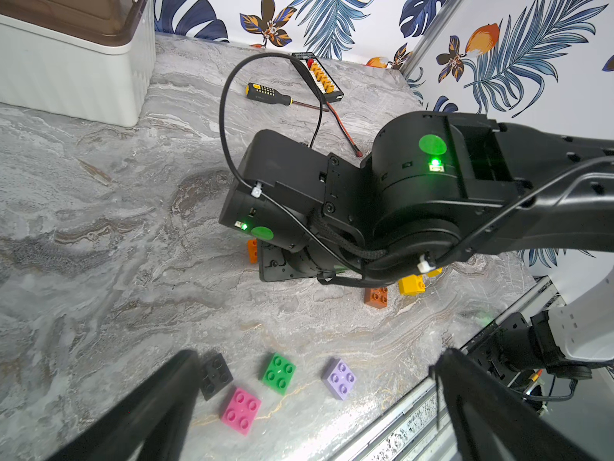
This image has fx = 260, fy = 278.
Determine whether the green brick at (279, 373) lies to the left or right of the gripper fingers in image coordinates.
Left.
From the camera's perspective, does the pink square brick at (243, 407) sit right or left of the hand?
Left.
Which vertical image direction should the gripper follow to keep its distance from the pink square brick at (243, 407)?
Up.
